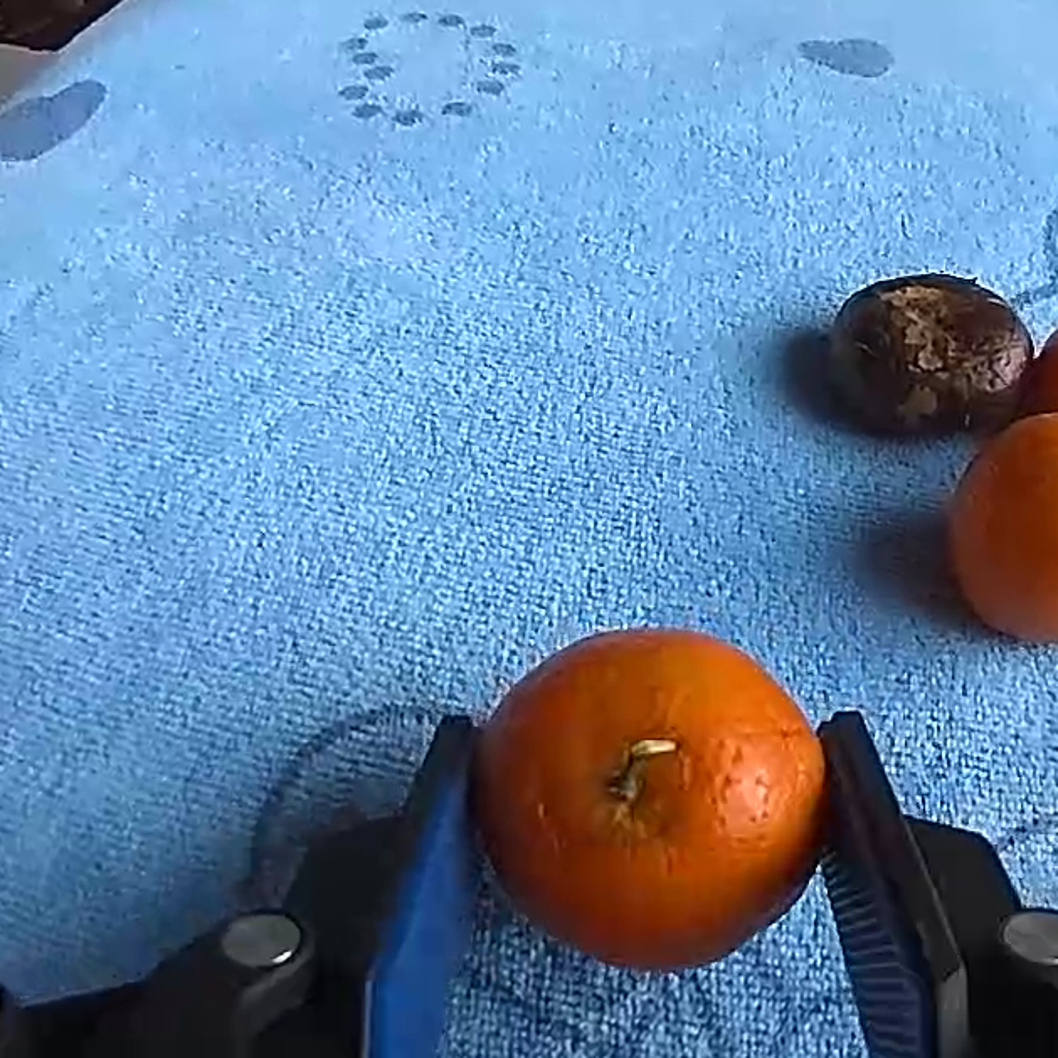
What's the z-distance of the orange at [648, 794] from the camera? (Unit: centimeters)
Somewhere near 9.7 centimeters.
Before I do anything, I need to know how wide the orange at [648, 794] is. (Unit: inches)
It measures about 1.4 inches.
